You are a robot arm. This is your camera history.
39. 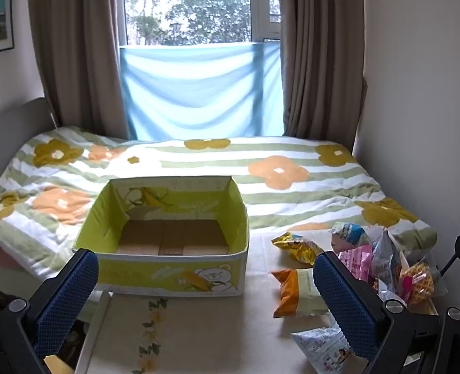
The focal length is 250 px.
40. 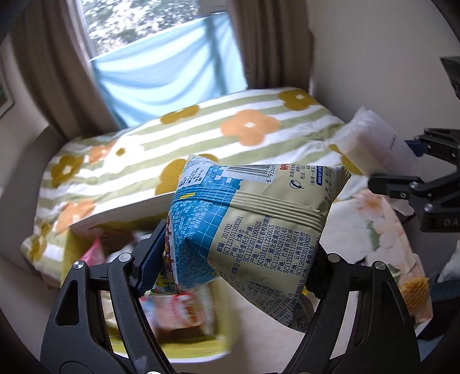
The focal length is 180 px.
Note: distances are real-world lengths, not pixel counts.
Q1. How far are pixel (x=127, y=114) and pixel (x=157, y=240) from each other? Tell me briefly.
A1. Just about 148.8 centimeters.

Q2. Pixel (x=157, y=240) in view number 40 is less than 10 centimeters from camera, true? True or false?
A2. true

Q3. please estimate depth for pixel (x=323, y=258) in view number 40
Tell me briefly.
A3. Looks like 7.2 centimeters.

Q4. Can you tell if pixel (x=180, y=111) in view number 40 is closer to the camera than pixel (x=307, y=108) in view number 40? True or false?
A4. false

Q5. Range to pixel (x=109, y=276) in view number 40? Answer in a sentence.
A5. That's 5.4 centimeters.

